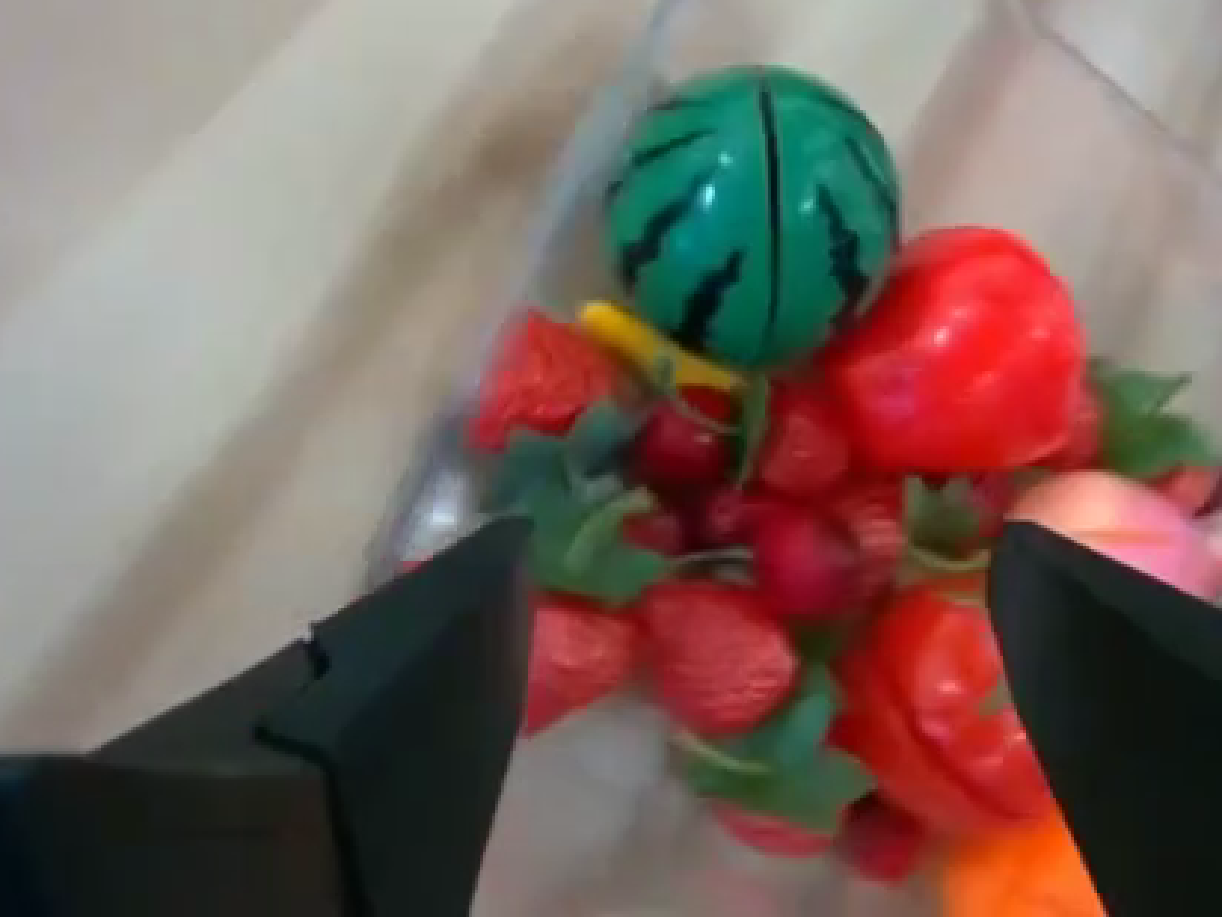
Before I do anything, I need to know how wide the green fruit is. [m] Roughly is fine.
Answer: approximately 0.05 m
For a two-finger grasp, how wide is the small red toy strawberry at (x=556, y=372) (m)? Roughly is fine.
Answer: approximately 0.02 m
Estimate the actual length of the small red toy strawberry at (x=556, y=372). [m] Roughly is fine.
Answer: approximately 0.03 m
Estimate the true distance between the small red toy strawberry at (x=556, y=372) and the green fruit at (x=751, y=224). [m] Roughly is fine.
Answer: approximately 0.05 m
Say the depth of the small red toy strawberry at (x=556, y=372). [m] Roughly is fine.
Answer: approximately 0.18 m
